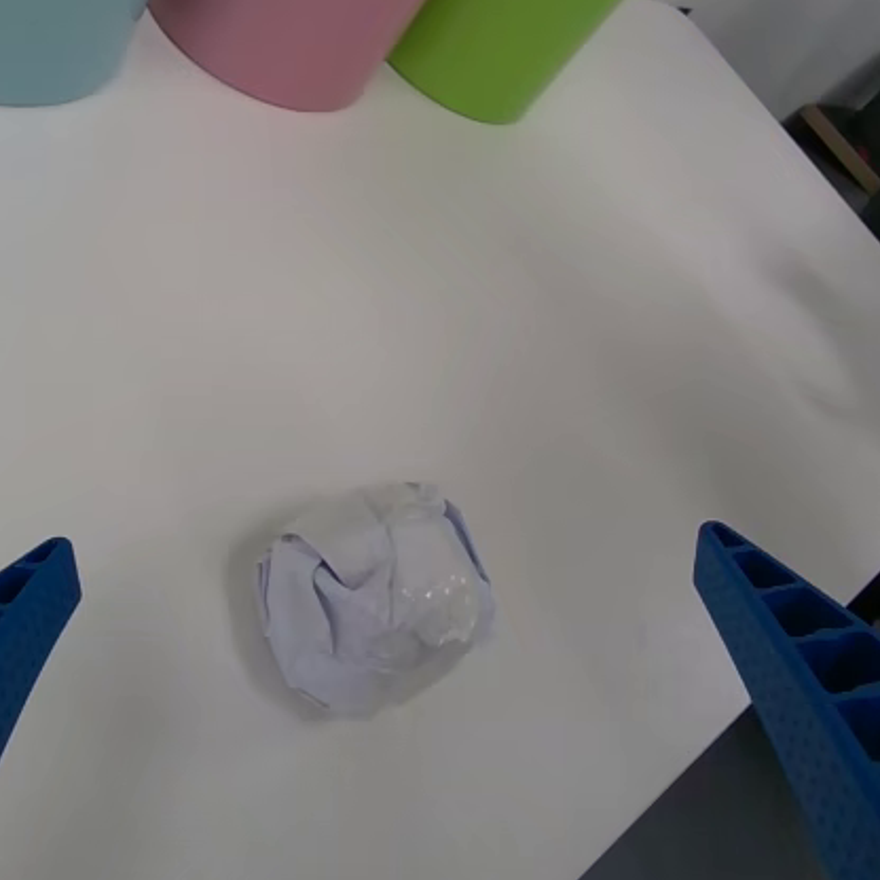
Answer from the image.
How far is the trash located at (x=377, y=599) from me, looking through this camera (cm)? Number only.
25.4
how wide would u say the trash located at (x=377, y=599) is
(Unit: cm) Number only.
7.6
